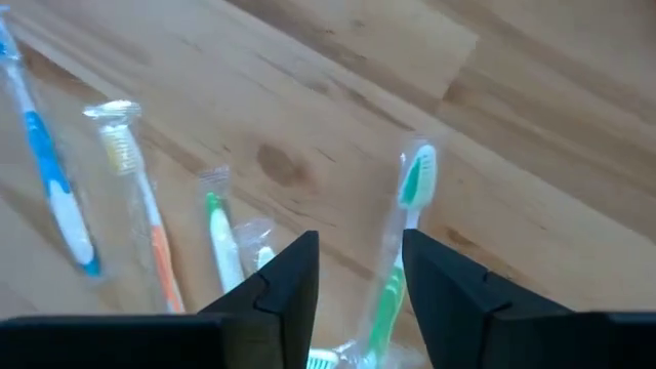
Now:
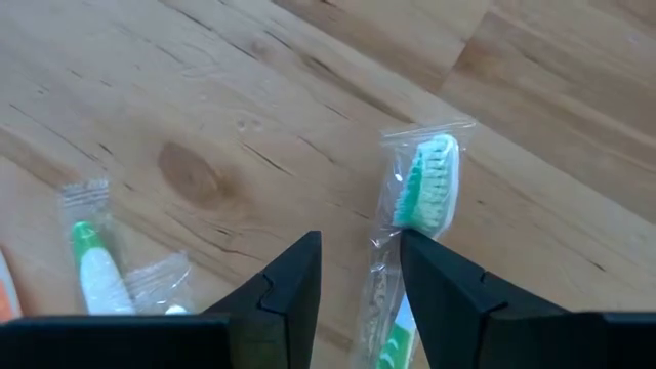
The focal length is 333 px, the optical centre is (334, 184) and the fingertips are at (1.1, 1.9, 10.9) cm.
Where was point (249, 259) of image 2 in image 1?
[311, 219]
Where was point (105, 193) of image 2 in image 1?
[224, 176]
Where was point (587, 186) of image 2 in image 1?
[531, 173]
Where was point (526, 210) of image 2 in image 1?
[490, 188]
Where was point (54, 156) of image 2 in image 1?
[194, 153]
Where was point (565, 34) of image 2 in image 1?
[512, 79]
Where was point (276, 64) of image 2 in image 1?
[332, 96]
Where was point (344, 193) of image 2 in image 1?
[374, 175]
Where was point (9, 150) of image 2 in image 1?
[168, 149]
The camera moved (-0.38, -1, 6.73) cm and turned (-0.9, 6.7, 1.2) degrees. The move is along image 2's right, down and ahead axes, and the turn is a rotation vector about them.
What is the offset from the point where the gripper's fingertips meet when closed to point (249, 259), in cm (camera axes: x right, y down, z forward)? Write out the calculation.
Match in image 1: (311, 219)
Lens distortion: small
Without the rotation = (311, 219) rotated by (0.9, -6.7, -1.2) degrees = (272, 215)
Disparity in y = 215 − 259 = -44 px
Pixels from centre = 215 − 184 = 31 px
Depth = (focal length × move down − pixels from centre × move ahead) / disparity = (333 × (-1) − 31 × 6.73) / (-44) = (-333 − 208.63) / (-44) = -541.63 / (-44) = 12.3 cm
Right of the camera = (x − centre x) × depth / focal length = (249 − 334) × 12.3 / 333 = -3.1 cm
Down from the camera = (y − centre y) × depth / focal length = (259 − 184) × 12.3 / 333 = 2.8 cm
Offset = (right, down, depth) − fingertips = (-3.1, 2.8, 12.3) − (1.1, 1.9, 10.9) = (-4.2, 0.9, 1.4) cm
Between the fingers? maybe
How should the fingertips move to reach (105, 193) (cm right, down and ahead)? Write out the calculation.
Match in image 1: (224, 176)
Lens distortion: small
Without the rotation = (224, 176) rotated by (0.9, -6.7, -1.2) degrees = (179, 173)
Disparity in x = 179 − 105 = 74 px
Pixels from centre = 179 − 334 = -155 px
Depth = (focal length × move right − pixels from centre × move ahead) / disparity = (333 × (-0.38) − (-155) × 6.73) / 74 = (-126.54 − (-1043.15)) / 74 = 916.61 / 74 = 12.4 cm
Right of the camera = (x − centre x) × depth / focal length = (105 − 334) × 12.4 / 333 = -8.5 cm
Down from the camera = (y − centre y) × depth / focal length = (193 − 184) × 12.4 / 333 = 0.3 cm
Offset = (right, down, depth) − fingertips = (-8.5, 0.3, 12.4) − (1.1, 1.9, 10.9) = (-9.6, -1.6, 1.5) cm
Between the fingers? no
